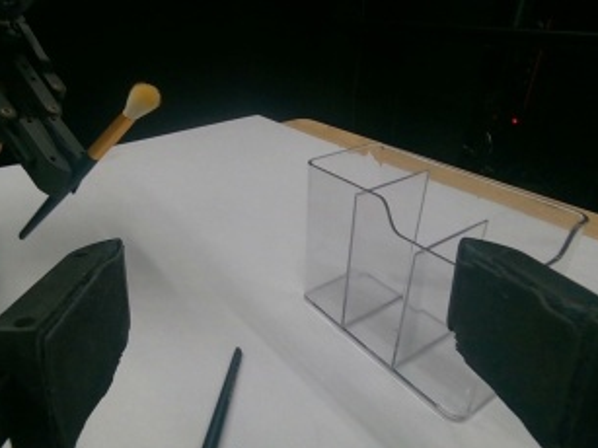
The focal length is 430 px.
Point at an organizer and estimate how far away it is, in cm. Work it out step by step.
Location: (402, 199)
Edges: (368, 352), (455, 178)
Span in pixels = √((455 − 368)² + (352 − 178)²) = 195 px
Physical span ≈ 11.3 cm
Distance = focal length × physical span / span in pixels = 430 × 11.3 / 195 = 24.9 cm
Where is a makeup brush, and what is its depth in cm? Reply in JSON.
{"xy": [143, 96], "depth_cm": 18.6}
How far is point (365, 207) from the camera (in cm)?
21.9
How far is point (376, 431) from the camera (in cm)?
21.0
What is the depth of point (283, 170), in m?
0.51
